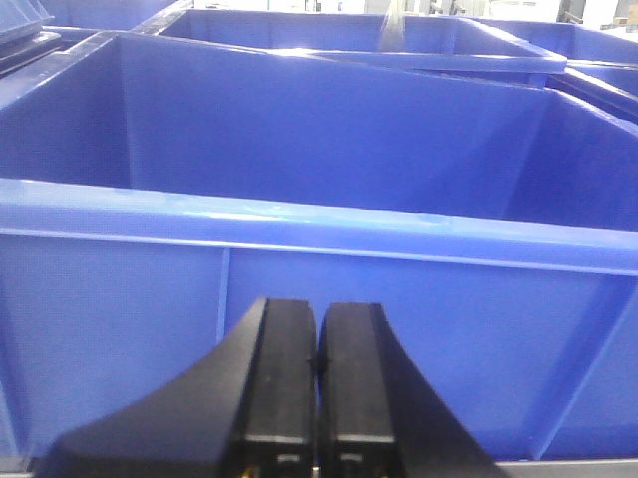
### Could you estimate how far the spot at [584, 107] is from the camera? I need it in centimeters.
Looks like 46.8 cm.

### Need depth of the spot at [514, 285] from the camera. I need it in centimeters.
I'd say 23.4 cm.

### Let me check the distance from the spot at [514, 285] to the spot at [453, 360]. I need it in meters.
approx 0.062 m

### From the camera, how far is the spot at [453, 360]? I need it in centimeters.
Its depth is about 27.0 cm.

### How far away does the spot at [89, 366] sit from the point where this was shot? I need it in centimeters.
Looks like 24.6 cm.

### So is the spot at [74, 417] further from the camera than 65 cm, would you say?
Nope

